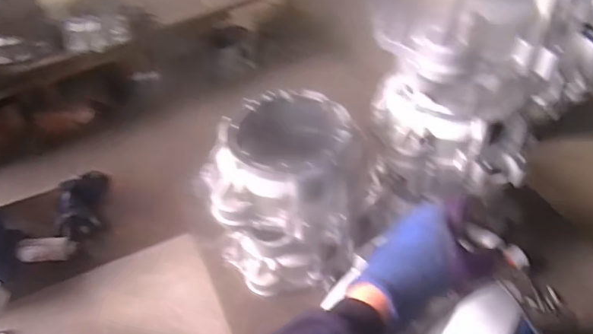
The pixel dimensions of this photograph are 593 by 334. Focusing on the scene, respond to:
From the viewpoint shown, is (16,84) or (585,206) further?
(585,206)

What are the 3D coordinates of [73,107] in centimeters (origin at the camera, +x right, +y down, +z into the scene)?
(-102.5, -26.5, 218.5)

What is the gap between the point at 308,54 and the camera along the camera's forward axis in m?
2.27

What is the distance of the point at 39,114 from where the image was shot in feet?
7.01

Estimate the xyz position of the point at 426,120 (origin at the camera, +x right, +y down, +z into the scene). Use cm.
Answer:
(25.3, -8.7, 95.4)

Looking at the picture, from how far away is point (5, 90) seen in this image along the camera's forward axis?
202.6 cm

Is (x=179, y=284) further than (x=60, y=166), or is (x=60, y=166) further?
(x=60, y=166)

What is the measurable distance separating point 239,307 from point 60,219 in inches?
23.53

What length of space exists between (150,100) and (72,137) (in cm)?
40.5

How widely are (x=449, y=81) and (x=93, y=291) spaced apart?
0.95 m

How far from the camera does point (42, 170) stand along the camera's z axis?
7.409ft

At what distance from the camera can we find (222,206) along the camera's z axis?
0.90m

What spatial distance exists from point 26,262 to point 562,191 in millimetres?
2303

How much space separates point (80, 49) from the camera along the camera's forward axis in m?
2.06

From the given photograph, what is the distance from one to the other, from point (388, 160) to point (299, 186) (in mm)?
310

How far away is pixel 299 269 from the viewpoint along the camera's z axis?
1063 millimetres

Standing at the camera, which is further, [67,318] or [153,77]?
[153,77]

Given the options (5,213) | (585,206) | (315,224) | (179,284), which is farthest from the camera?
(585,206)

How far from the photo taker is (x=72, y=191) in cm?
129.3

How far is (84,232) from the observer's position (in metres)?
1.23

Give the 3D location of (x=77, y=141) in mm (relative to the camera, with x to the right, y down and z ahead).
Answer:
(-1060, -115, 2290)

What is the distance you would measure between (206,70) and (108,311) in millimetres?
1542

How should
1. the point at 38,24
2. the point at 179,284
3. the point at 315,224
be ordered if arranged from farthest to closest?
the point at 38,24
the point at 179,284
the point at 315,224
